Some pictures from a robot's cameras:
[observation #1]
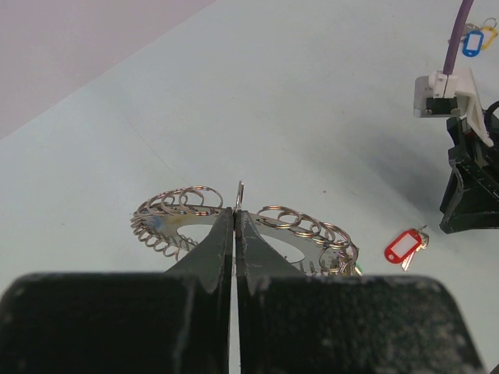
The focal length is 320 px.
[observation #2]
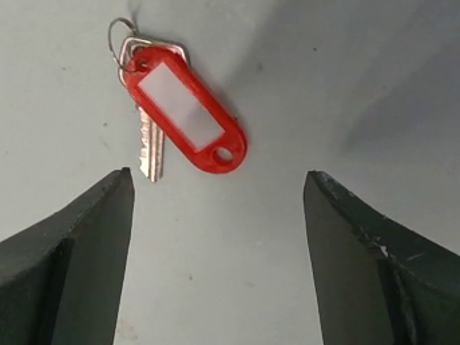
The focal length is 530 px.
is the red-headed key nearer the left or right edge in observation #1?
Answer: right
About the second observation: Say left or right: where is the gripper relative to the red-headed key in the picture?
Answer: right
